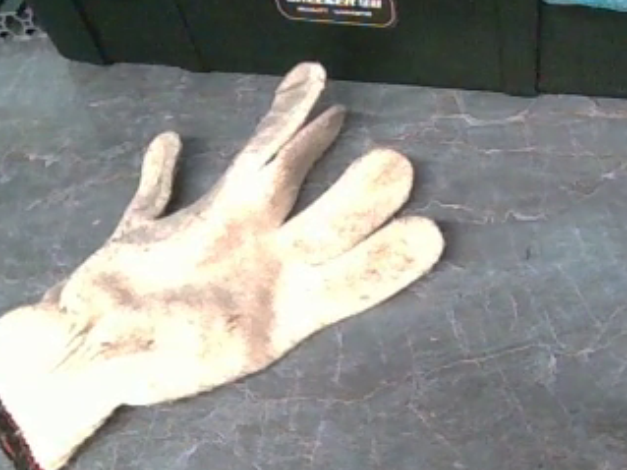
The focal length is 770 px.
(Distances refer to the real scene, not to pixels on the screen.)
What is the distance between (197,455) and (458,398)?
0.318ft

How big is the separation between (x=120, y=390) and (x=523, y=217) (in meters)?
0.177

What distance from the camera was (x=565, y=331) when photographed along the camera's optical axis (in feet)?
0.930

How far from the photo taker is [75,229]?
37.0 cm

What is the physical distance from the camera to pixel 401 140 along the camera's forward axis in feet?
1.196

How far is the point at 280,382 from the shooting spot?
29.4 cm

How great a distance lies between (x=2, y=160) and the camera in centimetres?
41.8

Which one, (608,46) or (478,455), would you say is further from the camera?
(608,46)

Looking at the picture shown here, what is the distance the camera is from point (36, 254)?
14.34 inches

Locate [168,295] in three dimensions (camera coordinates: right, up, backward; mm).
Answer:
(-56, -24, -298)

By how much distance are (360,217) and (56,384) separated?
138 millimetres

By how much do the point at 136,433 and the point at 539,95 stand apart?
23.8 cm

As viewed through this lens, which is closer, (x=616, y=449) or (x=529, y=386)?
(x=616, y=449)

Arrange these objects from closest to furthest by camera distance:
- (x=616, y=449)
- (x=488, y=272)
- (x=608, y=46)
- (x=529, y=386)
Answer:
1. (x=616, y=449)
2. (x=529, y=386)
3. (x=488, y=272)
4. (x=608, y=46)

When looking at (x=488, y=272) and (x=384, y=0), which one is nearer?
(x=488, y=272)

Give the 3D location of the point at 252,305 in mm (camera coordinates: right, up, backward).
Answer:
(-24, -28, -304)

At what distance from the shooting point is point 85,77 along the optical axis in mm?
454

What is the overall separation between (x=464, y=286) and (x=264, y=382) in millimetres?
88

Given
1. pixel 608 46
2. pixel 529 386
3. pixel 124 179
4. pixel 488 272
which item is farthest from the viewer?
pixel 124 179

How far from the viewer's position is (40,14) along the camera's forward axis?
43.2cm

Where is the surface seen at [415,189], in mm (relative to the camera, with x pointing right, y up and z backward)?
(46, 20, -343)

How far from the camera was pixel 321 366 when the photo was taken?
0.295 metres

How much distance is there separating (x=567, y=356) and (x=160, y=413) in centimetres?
15.4
